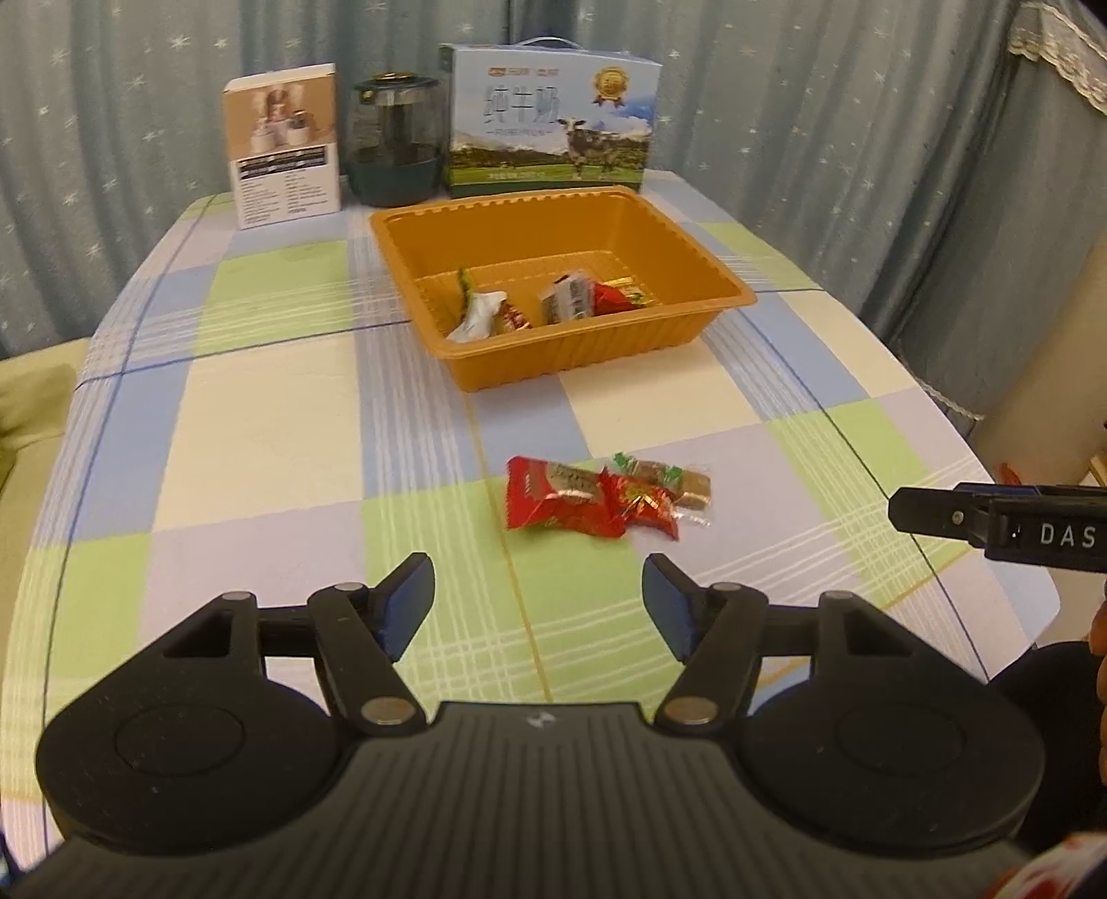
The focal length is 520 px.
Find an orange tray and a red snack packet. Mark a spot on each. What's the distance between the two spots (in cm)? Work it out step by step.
Orange tray: pixel (517, 241), depth ~ 47.4 cm
Red snack packet: pixel (551, 494), depth ~ 27.2 cm
Offset across the image ~ 22.1 cm
Depth offset = 47.4 - 27.2 = 20.2 cm
Straight-line distance = sqrt(offset across the image**2 + depth offset**2) = sqrt(22.1**2 + 20.2**2) = 29.9 cm
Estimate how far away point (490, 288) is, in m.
0.452
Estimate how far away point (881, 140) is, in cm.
85.6
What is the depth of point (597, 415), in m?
0.363
